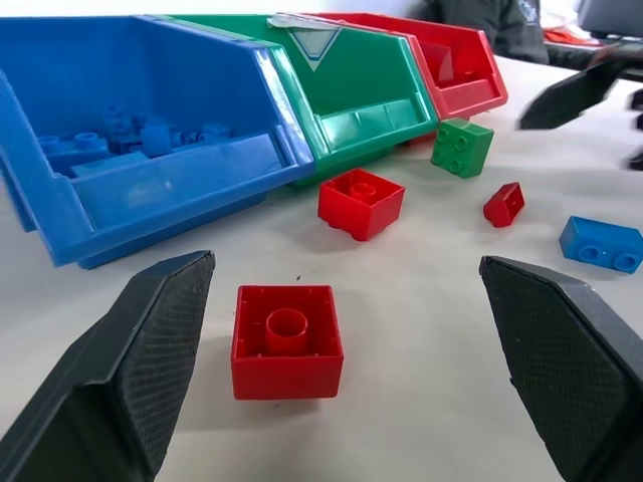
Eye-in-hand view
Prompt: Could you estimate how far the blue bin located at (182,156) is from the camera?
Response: Approximately 171 millimeters

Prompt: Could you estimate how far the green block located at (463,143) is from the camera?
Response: Approximately 272 millimeters

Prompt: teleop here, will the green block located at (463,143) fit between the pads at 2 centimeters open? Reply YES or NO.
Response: NO

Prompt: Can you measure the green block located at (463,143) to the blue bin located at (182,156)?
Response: Approximately 191 millimeters

